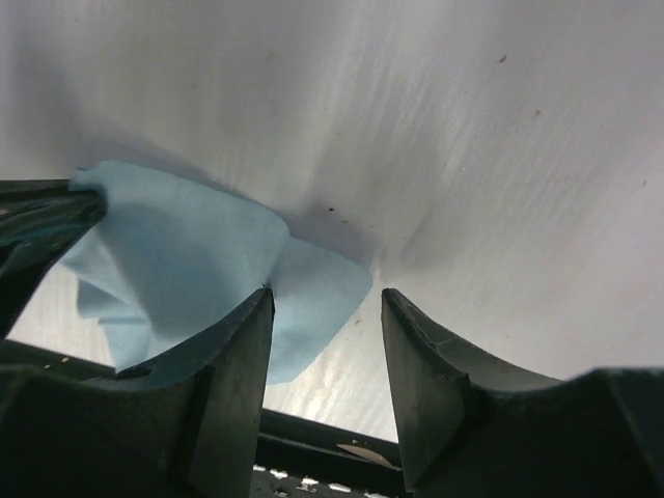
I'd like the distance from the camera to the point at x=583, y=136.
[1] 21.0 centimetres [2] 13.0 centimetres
[2]
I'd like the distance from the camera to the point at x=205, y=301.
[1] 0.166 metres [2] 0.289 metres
[1]
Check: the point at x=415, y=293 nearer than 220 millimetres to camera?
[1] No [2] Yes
[2]
